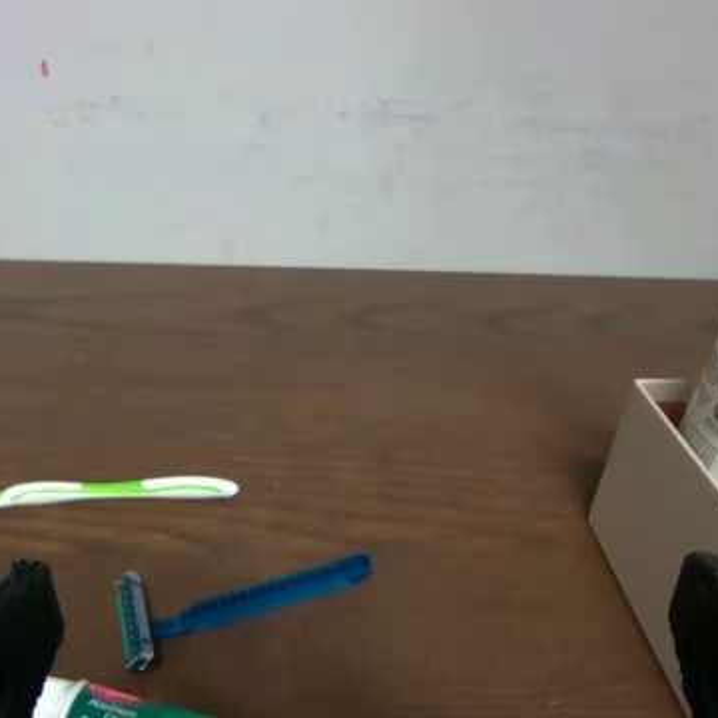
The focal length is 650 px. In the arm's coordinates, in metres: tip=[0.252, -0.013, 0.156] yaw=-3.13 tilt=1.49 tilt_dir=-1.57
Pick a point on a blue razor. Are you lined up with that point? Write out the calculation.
Blue razor: at (218, 611)
Spot straight below the gripper: below the image
Gap right in the image ≈ -0.045 m
Gap up in the image ≈ 0.127 m
Image right, in the arm's axes = (cos(yaw), sin(yaw)) = (cos(-3.13), sin(-3.13)) = (-1.000, -0.012)
Image up, in the arm's axes = (-sin(yaw), cos(yaw)) = (0.012, -1.000)
Move = gap right × image right + gap up × image up = -0.045 × (-1.000, -0.012) + 0.127 × (0.012, -1.000) = (0.047, -0.126) m
New position = tip + move = (0.252, -0.013) + (0.047, -0.126) = (0.299, -0.139) m
Length of the move = √(0.047² + (-0.126)²) = 0.134 m
Lined up (within 0.02 m)? 0.134 ≥ 0.02, so no
